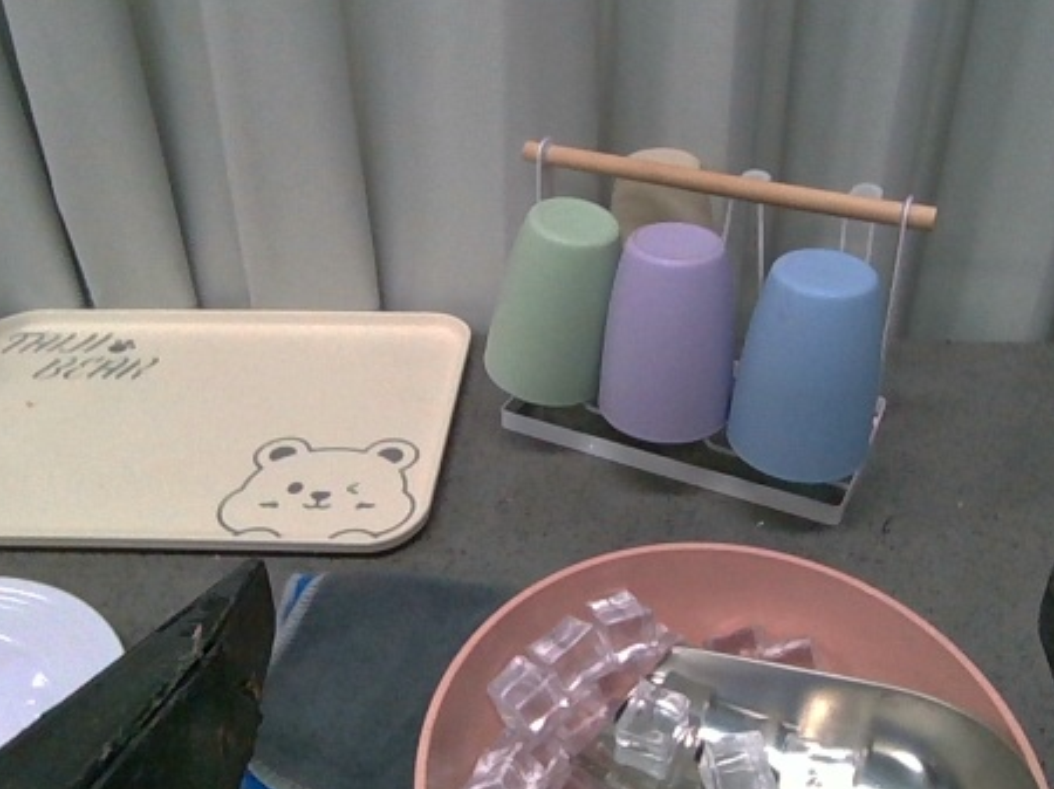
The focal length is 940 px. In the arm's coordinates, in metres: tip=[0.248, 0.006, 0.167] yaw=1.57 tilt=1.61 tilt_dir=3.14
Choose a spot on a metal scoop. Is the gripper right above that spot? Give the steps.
Metal scoop: pixel (750, 762)
Spot straight below the gripper: below the picture
Error right in the picture ≈ 0.048 m
Error up in the picture ≈ 0.132 m
Picture right, in the arm's axes = (cos(yaw), sin(yaw)) = (cos(1.57), sin(1.57)) = (0.001, 1.000)
Picture up, in the arm's axes = (-sin(yaw), cos(yaw)) = (-1.000, 0.001)
Move = error right × picture right + error up × picture up = 0.048 × (0.001, 1.000) + 0.132 × (-1.000, 0.001) = (-0.132, 0.048) m
New position = tip + move = (0.248, 0.006) + (-0.132, 0.048) = (0.116, 0.054) m
Distance to move = √((-0.132)² + 0.048²) = 0.140 m
Lined up (within 0.02 m)? 0.140 ≥ 0.02, so no
